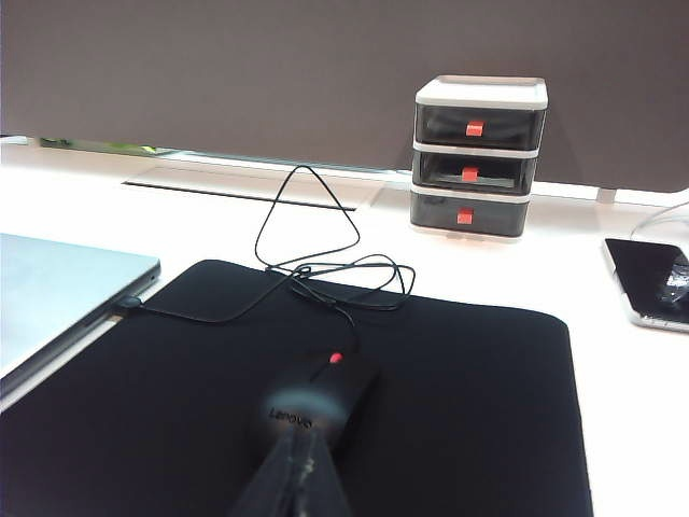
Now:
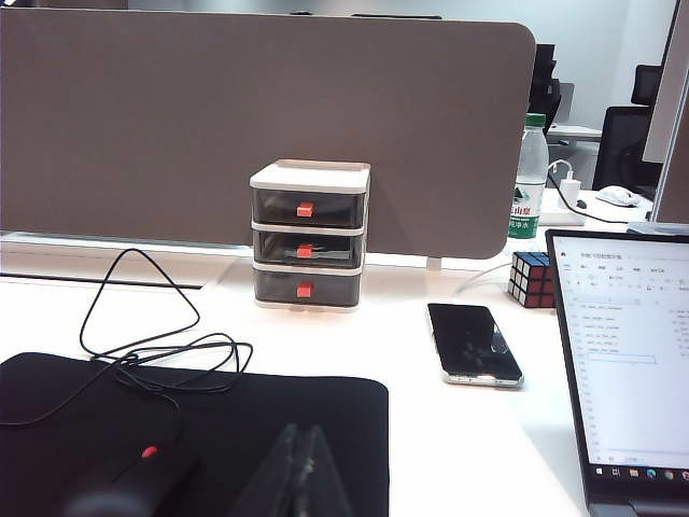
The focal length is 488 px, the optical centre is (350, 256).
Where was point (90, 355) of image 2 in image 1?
[265, 266]
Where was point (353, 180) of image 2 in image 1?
[531, 95]
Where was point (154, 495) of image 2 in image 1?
[348, 400]
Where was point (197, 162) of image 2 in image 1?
[353, 80]
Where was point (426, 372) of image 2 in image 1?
[610, 311]
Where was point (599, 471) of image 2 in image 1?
out of view
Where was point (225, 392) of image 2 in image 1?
[394, 311]
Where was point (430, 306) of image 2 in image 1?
[608, 241]
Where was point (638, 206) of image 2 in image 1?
out of view
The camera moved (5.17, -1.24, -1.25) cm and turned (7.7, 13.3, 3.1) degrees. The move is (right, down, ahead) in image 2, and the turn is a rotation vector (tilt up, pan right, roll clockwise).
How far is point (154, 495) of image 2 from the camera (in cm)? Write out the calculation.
Match in image 1: (348, 400)
Lens distortion: small
With the camera's turn undone = (348, 400) rotated by (-7.7, -13.3, -3.1) degrees = (240, 483)
Shift in x = 240 - 154 = 86 px
Pixels from centre = 240 - 350 = -110 px
Depth = (focal length · move right - pixels from centre · move ahead) / shift = (488 · 5.17 - (-110) · (-1.25)) / 86 = (2522.96 - 137.5) / 86 = 2385.46 / 86 = 27.7 cm
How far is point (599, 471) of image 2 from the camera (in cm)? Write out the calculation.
Match in image 1: out of view, so can't triangulate
Estimated depth ≈ 30.7 cm
